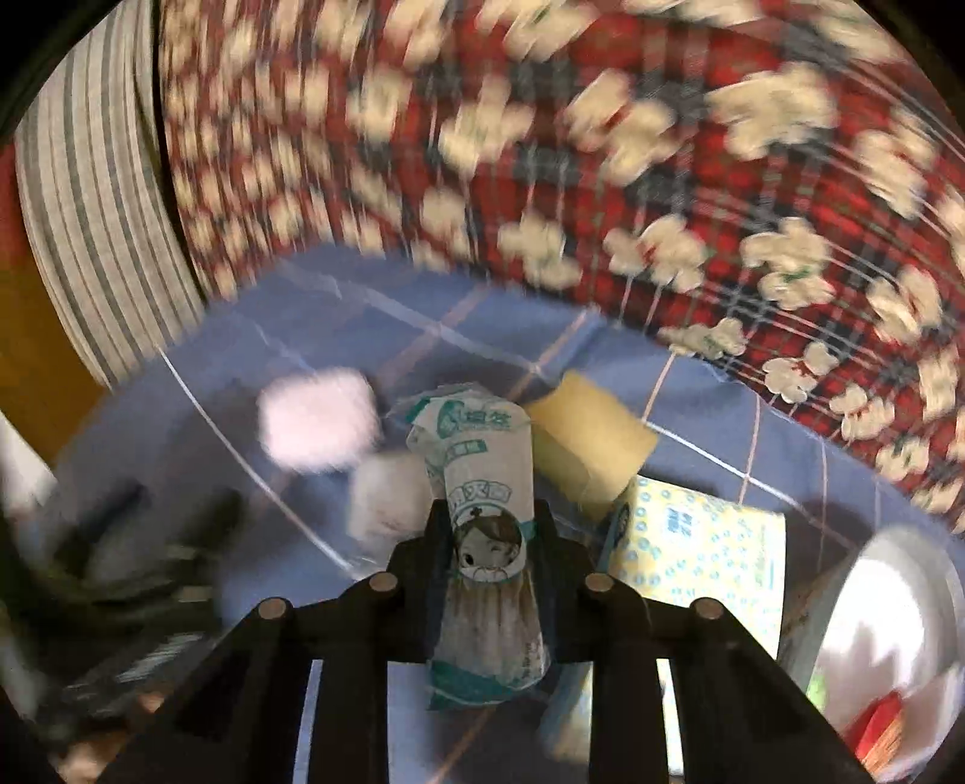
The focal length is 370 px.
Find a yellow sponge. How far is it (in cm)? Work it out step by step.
Pixel: (588, 444)
Edges: (537, 400), (630, 483)
Apparent size = sqrt((630 - 537)^2 + (483 - 400)^2) = 125 px
True size ≈ 6.0 cm
Distance = focal length * true size / apparent size = 370 * 6.0 / 125 = 17.8 cm
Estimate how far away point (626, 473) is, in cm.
16.1
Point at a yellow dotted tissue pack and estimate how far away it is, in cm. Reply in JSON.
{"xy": [706, 543], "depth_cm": 13.3}
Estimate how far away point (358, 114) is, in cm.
24.8
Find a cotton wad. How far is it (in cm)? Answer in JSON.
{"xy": [386, 495], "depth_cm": 18.1}
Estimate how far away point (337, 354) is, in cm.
26.7
